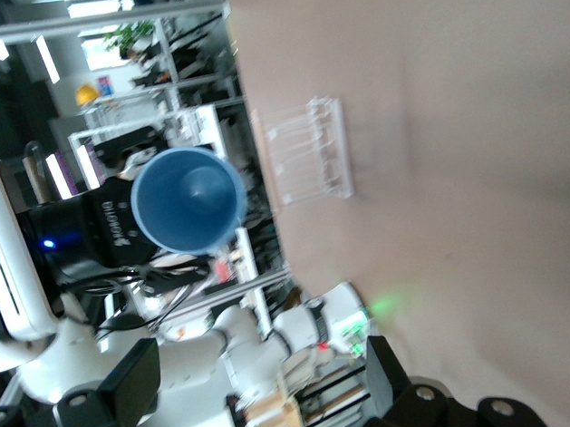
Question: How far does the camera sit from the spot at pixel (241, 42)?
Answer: 132.3 centimetres

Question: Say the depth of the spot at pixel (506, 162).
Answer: 44.3 centimetres

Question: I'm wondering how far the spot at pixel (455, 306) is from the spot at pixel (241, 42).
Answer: 117.3 centimetres

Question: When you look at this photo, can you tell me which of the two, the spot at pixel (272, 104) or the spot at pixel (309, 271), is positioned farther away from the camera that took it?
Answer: the spot at pixel (309, 271)

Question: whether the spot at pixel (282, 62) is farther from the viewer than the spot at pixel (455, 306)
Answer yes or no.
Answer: yes

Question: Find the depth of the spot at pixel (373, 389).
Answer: 13.5 centimetres

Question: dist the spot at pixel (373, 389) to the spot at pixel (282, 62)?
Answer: 101.8 centimetres

